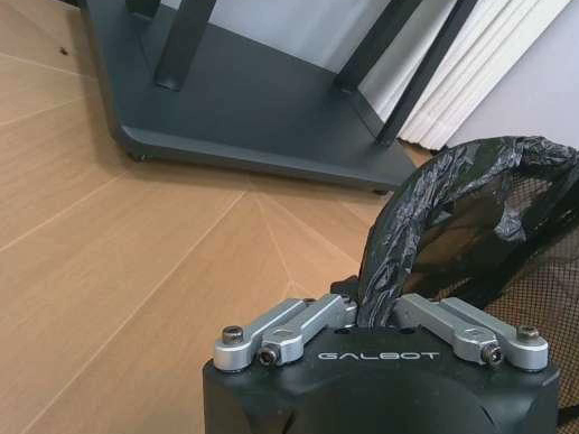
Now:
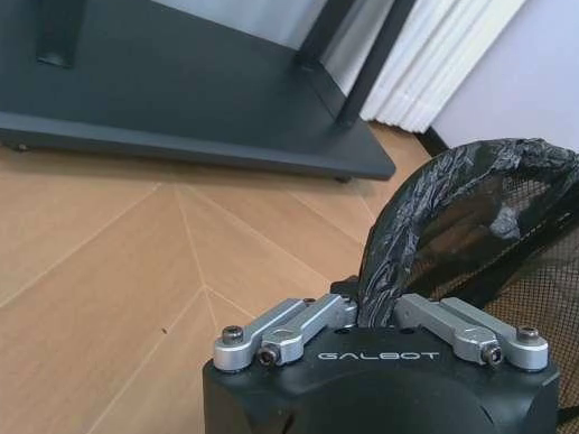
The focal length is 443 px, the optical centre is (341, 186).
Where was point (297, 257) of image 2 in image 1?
[355, 259]
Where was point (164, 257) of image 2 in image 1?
[257, 255]
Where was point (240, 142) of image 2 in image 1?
[310, 158]
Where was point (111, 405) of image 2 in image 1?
hidden
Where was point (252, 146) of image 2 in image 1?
[319, 162]
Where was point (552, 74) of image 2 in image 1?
[561, 104]
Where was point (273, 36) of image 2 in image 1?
[317, 60]
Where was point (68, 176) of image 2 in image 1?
[176, 184]
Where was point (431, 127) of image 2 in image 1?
[446, 145]
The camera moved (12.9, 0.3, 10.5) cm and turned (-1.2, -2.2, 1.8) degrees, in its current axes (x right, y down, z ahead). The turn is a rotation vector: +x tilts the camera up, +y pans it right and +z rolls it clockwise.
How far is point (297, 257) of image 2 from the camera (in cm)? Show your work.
Match in image 1: (355, 259)
Lens distortion: small
Corrected for the turn = (355, 259) rotated by (1.2, 2.2, -1.8) degrees = (374, 249)
Shift in x = 374 − 297 = 77 px
Pixels from centre = 374 − 341 = 33 px
Depth = (focal length × move right − pixels from centre × move ahead) / shift = (443 × 12.9 − 33 × 10.5) / 77 = (5714.7 − 346.5) / 77 = 5368.2 / 77 = 69.7 cm
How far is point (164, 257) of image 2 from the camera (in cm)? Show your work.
Match in image 1: (257, 255)
Lens distortion: small
Corrected for the turn = (257, 255) rotated by (1.2, 2.2, -1.8) degrees = (277, 247)
Shift in x = 277 − 164 = 113 px
Pixels from centre = 277 − 341 = -64 px
Depth = (focal length × move right − pixels from centre × move ahead) / shift = (443 × 12.9 − (-64) × 10.5) / 113 = (5714.7 − (-672)) / 113 = 6386.7 / 113 = 56.5 cm
